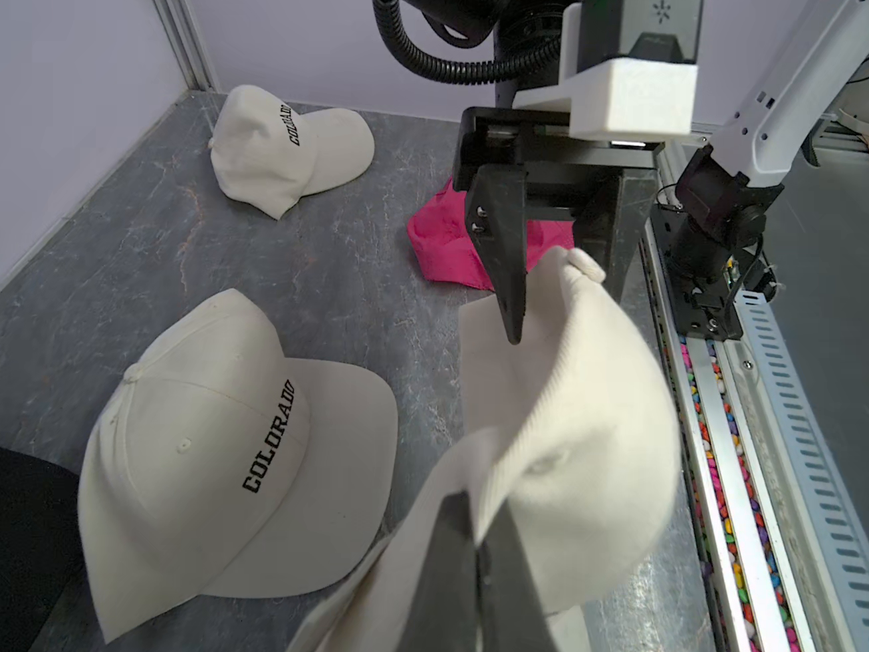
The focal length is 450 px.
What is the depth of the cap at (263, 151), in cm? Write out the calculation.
True size ~ 19.6 cm
Edge pixels: (211, 139), (358, 175)
Size in pixels = sqrt((358 - 211)**2 + (175 - 139)**2) = 151 px
Depth = focal length * true size / size in pixels = 450 * 19.6 / 151 = 58.4 cm
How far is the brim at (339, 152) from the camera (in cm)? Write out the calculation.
True size ~ 7.9 cm
Edge pixels: (315, 152), (373, 152)
Size in pixels = 373 - 315 = 58 px
Depth = focal length * true size / size in pixels = 450 * 7.9 / 58 = 61.3 cm
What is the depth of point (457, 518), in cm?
8.3
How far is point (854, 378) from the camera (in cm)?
46.9
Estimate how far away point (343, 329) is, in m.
0.47
